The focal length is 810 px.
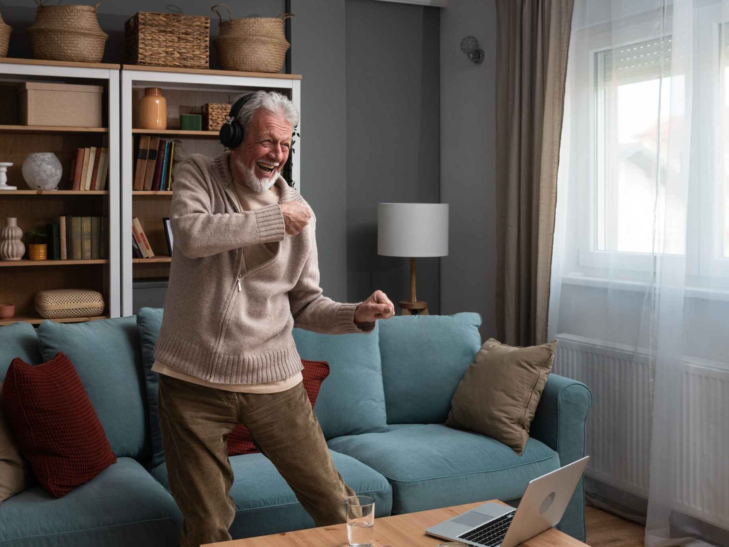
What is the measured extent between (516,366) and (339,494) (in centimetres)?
107

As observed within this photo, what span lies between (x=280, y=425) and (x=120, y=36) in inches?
111

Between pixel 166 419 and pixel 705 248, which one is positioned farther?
pixel 705 248

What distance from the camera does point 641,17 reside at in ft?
11.2

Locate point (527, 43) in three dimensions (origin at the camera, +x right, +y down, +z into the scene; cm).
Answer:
(78, -110, 392)

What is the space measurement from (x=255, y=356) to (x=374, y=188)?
2.93 meters

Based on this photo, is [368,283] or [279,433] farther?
[368,283]

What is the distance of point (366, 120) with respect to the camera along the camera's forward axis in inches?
188

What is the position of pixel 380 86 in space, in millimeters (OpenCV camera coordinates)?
(90, -1095, 4779)

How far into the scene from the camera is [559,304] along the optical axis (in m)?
3.87

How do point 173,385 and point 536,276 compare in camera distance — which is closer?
point 173,385

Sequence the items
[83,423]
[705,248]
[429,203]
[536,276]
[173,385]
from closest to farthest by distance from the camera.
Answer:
[173,385], [83,423], [705,248], [536,276], [429,203]

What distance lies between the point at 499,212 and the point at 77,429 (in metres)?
2.48

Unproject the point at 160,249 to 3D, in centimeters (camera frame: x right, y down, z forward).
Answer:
(-107, -13, 426)

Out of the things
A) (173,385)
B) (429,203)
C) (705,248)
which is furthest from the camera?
(429,203)

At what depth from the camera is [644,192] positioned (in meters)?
3.44

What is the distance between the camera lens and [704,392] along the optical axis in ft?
10.3

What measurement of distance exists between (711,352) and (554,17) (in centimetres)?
164

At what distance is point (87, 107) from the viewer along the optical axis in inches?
150

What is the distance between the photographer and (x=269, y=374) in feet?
6.56

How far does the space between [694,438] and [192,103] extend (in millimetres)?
2892

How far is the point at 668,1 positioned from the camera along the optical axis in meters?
3.23

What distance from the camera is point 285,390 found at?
6.72 feet
